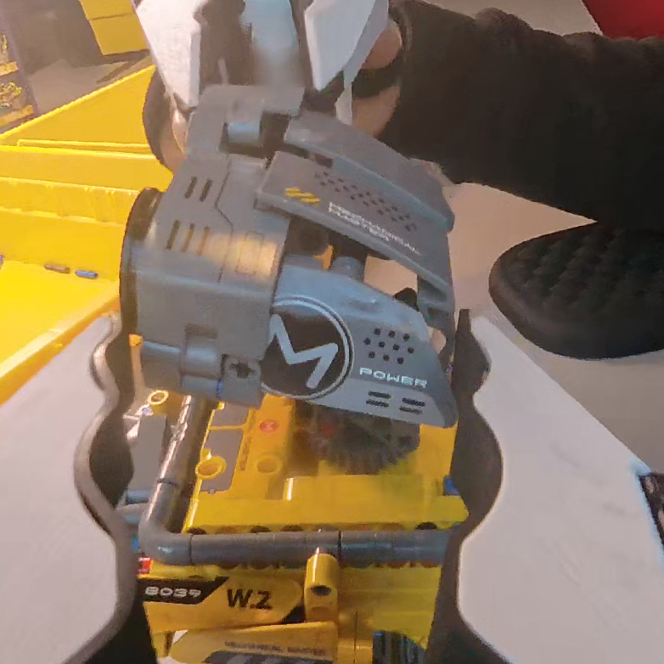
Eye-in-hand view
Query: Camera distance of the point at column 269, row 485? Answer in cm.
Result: roughly 15.5 centimetres
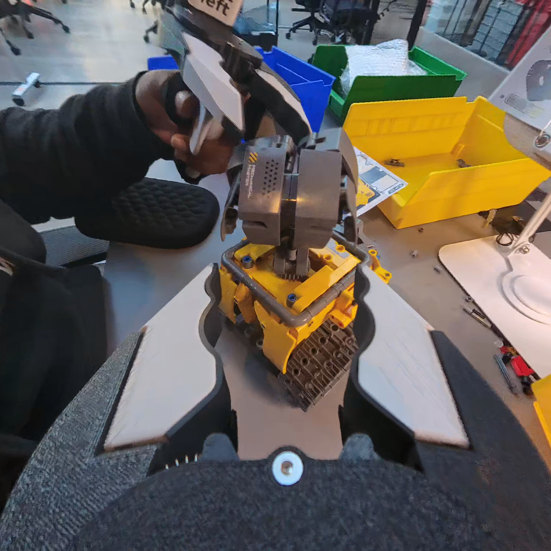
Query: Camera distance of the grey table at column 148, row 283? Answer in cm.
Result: roughly 33.7 centimetres
